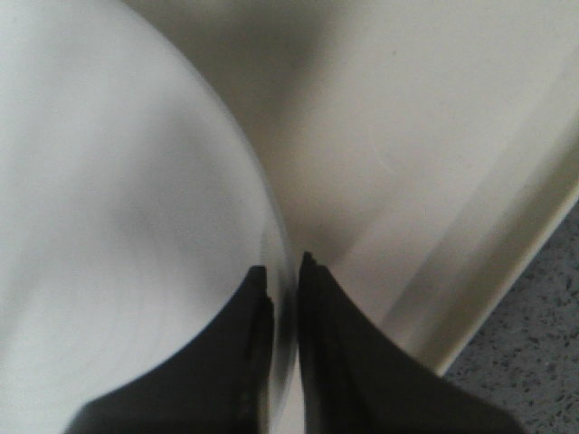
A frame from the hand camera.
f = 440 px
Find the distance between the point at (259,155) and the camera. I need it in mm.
Around 131 millimeters.
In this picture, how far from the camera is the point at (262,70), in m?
It's 0.127 meters away.
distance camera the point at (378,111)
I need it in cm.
Depth: 12.7 centimeters.
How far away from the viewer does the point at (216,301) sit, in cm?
Close to 13.1 centimeters.
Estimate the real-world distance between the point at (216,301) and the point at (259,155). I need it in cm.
4.5 centimeters or so.
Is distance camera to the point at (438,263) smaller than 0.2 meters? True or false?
true
